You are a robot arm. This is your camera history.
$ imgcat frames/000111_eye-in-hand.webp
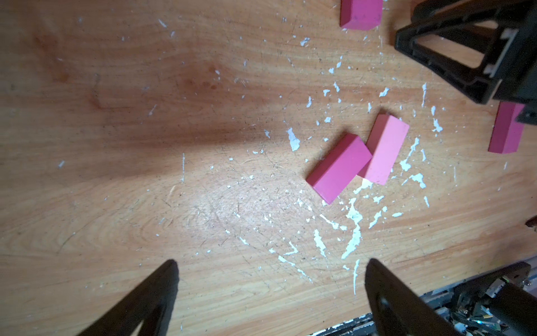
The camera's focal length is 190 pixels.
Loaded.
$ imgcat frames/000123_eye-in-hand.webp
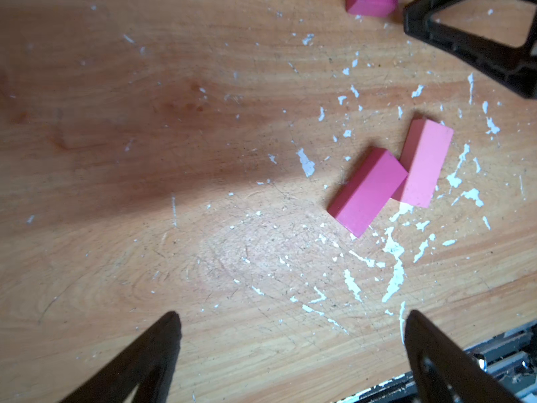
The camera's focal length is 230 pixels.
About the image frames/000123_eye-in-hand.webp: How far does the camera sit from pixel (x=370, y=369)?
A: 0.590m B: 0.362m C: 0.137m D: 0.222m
D
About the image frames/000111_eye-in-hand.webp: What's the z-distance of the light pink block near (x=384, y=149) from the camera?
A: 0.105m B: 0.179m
B
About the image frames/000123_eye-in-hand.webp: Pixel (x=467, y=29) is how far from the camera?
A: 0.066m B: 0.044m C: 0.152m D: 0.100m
C
